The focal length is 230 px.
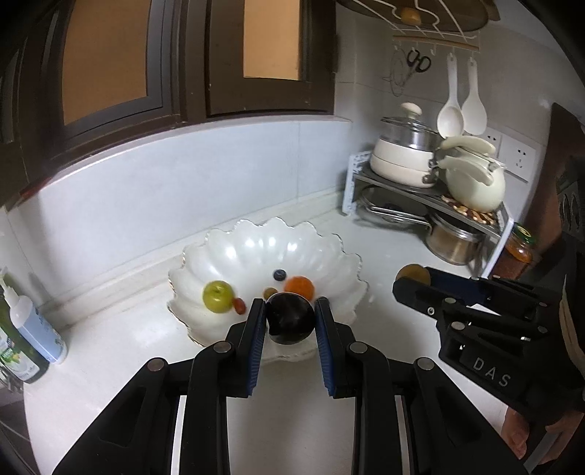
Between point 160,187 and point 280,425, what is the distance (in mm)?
376

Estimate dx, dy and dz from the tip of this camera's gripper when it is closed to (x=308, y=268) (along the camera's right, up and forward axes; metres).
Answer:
(0.032, 0.000, 0.259)

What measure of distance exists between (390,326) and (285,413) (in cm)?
20.1

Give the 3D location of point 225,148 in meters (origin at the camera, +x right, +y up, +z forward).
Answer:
(-0.111, 0.173, 0.352)

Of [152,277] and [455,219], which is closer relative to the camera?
[152,277]

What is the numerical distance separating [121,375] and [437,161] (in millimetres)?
703

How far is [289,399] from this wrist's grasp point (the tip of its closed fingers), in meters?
0.17

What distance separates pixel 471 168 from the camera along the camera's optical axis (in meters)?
0.29

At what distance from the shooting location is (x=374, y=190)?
25.09 inches

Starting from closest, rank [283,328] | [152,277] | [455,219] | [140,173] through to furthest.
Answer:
1. [283,328]
2. [140,173]
3. [152,277]
4. [455,219]

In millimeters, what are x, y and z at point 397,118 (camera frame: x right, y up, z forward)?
(241, 289, 397)

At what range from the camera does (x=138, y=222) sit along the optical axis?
31.2cm

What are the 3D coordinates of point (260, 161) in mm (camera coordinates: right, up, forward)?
(-57, 168, 412)

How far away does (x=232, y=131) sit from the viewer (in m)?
0.34

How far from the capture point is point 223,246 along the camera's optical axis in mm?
389

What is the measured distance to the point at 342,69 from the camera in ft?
1.46

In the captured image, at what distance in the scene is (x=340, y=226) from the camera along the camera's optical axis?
540 millimetres

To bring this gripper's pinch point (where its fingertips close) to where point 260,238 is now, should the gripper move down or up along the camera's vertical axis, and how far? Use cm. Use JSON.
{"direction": "up", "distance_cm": 5.2}

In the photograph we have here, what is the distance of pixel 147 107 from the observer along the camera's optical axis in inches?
12.67

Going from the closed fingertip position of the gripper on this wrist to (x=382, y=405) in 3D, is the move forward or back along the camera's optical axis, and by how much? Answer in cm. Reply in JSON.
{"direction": "back", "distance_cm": 8.2}

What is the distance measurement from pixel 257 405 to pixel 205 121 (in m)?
0.46

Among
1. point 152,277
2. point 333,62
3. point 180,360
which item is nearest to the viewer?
point 180,360

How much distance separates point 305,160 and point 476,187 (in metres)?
0.38

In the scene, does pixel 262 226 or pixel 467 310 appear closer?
pixel 467 310

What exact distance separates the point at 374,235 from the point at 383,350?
30.7cm

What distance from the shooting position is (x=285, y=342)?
0.364ft

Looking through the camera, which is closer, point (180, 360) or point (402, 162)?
point (180, 360)
